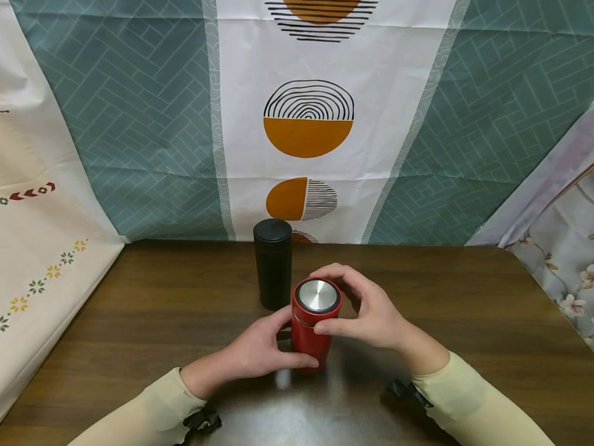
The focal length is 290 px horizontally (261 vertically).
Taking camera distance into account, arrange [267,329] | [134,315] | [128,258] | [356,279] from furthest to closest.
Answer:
[128,258] → [134,315] → [267,329] → [356,279]

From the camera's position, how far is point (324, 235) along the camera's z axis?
2.446 ft

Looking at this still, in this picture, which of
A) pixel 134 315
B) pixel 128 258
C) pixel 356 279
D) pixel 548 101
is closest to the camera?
pixel 356 279

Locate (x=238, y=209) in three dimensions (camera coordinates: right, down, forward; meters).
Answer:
(-0.125, -0.033, 0.620)

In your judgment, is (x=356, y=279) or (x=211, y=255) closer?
(x=356, y=279)

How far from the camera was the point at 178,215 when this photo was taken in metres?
0.624

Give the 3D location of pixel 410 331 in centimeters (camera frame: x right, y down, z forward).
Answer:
(14.9, 15.7, 38.7)

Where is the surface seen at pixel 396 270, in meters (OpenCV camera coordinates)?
(0.237, 0.125, 0.705)

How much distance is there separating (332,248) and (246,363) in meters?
0.431

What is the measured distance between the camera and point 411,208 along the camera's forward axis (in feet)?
2.251

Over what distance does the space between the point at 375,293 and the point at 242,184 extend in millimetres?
342

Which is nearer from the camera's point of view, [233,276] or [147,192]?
[147,192]

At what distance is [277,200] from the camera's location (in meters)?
0.614

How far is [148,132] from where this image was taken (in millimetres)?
520

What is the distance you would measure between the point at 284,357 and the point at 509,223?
0.661m

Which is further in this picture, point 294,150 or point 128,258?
point 128,258

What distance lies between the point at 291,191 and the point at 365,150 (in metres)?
0.168

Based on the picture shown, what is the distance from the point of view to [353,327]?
362mm

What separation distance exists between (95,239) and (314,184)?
1.606ft

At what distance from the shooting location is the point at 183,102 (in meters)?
0.488

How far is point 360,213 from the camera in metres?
0.678

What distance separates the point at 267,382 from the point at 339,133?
0.492 meters

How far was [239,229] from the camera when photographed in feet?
2.182
